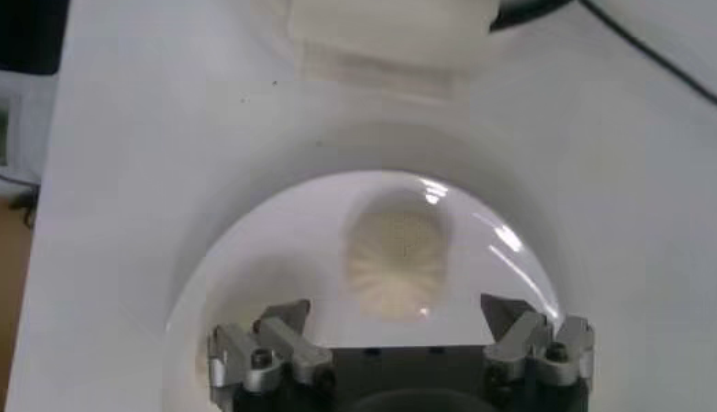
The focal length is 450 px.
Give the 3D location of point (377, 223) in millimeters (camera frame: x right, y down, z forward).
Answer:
(15, 14, 358)

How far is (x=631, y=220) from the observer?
390 mm

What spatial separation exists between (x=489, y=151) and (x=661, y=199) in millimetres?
168

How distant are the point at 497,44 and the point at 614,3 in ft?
0.404

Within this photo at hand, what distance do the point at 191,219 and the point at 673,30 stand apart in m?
0.462

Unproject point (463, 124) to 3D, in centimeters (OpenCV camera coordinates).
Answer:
(9.0, -7.0, 38.4)

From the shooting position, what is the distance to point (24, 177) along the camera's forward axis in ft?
2.797

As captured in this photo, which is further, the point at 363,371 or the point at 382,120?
the point at 382,120

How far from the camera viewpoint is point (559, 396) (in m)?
0.142

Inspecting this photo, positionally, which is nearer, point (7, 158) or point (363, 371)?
point (363, 371)

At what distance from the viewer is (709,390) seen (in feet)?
1.268

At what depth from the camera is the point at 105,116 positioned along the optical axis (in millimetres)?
360

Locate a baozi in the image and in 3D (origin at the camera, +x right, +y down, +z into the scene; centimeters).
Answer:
[399, 253], at (3.2, 3.7, 35.2)

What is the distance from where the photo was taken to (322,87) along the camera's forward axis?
1.232 ft

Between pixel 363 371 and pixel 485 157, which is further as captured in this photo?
pixel 485 157

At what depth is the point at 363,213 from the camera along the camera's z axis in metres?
0.356

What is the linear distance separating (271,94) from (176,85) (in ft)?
0.242

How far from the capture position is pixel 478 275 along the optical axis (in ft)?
1.200
